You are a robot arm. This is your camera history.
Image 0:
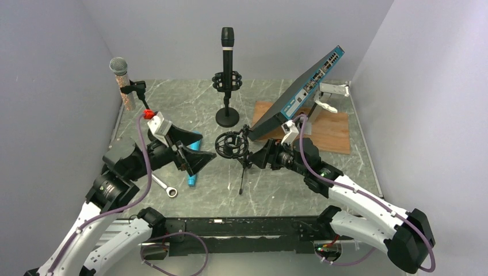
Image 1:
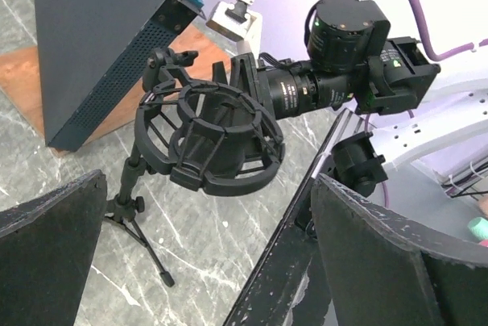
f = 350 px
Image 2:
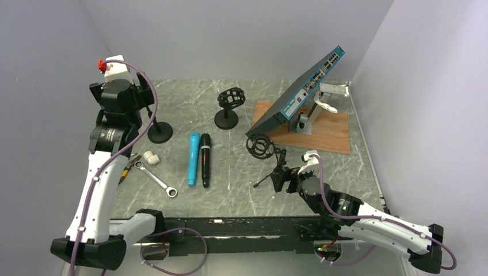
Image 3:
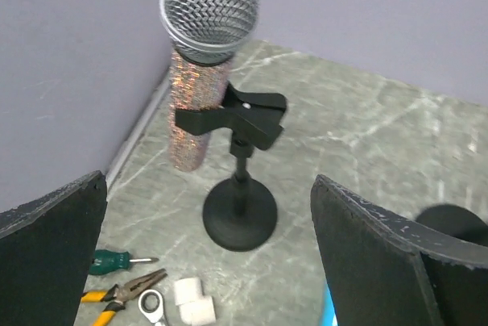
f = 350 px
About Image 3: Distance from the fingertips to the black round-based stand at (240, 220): 36.1 centimetres.
